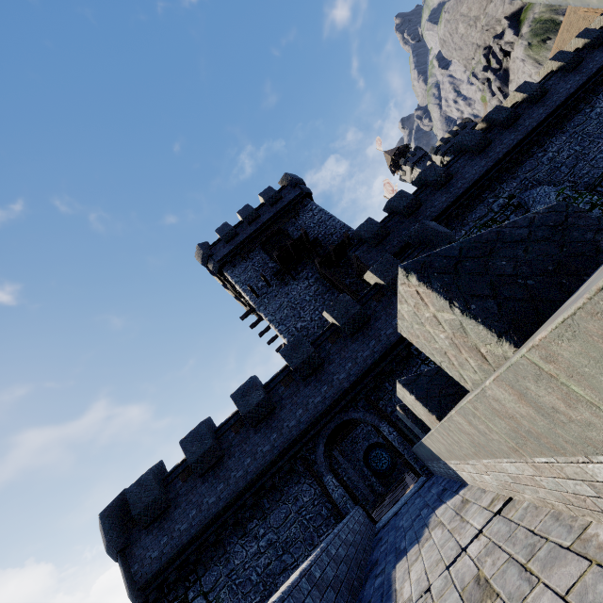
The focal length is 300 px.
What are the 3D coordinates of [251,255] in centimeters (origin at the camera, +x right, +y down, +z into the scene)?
(-421, -382, 2519)

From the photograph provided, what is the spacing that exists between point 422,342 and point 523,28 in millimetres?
102018

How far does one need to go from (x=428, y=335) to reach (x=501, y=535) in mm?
2173

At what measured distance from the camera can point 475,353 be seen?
2361 millimetres

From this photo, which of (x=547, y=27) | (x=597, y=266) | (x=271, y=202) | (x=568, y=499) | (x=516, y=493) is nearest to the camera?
(x=597, y=266)

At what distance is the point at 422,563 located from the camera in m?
4.33

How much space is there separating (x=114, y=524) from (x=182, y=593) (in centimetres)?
407

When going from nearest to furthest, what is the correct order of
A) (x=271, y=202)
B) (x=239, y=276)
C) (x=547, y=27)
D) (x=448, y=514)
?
(x=448, y=514), (x=239, y=276), (x=271, y=202), (x=547, y=27)

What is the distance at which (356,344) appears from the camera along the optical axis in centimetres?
1403

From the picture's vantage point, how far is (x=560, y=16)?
6097 cm

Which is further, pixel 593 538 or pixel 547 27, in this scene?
pixel 547 27

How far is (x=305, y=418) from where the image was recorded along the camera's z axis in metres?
13.1

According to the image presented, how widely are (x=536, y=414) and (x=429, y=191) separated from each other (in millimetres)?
21681

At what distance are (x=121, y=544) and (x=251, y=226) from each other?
21642mm

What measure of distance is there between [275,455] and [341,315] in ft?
22.2

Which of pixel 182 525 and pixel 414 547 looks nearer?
pixel 414 547

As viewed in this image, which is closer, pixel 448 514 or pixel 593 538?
pixel 593 538

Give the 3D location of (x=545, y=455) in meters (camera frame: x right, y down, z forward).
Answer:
(1.57, 0.99, 1.93)

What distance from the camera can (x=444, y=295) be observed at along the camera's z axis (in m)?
2.19

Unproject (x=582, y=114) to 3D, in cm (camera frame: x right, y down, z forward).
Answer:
(1914, -1273, 2052)

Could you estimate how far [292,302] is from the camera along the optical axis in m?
22.0

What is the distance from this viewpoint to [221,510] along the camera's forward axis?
1235cm

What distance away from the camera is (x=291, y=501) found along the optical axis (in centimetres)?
1226
